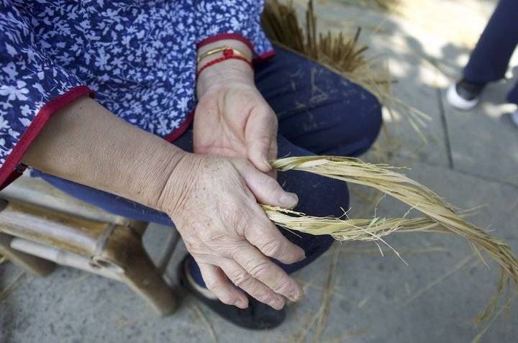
(1) Checking: how far is the blue denim pants located at x=299, y=134 from my camera right now in centimeters?
Solution: around 88.7 cm
(2) How far is it from the black cloth shoe located at x=232, y=313 over to the red string bracelet located at x=224, y=57 in centimeters?
Solution: around 39.3 cm
(3) Nearer to camera: the black cloth shoe located at x=232, y=313, or the gold bracelet located at x=220, y=50?
Solution: the gold bracelet
(4) Depth reading at the red string bracelet located at x=224, y=57 in centimeters?
Solution: around 81.5 cm
